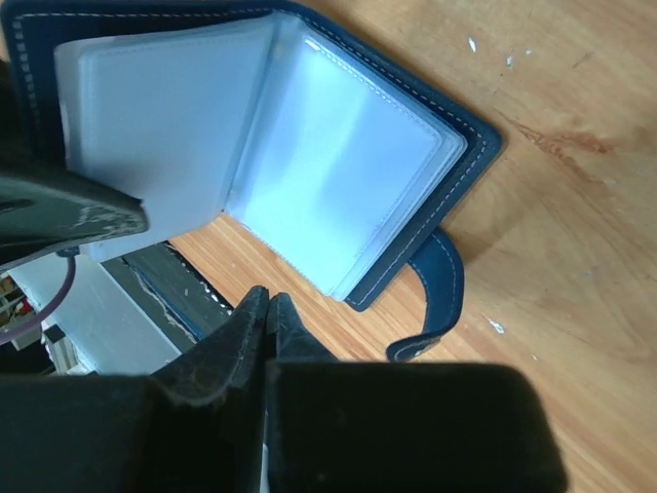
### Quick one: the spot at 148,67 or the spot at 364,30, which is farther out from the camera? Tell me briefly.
the spot at 364,30

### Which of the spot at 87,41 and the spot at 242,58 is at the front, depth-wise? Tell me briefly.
the spot at 87,41

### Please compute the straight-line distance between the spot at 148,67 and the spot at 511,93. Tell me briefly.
About 99 millimetres, straight-line.

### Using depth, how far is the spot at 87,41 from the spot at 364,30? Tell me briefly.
~80 millimetres

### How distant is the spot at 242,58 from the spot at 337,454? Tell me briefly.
It's about 132 millimetres.

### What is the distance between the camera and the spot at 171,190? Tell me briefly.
Roughly 164 millimetres from the viewpoint.

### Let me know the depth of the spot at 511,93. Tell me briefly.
Approximately 123 millimetres.

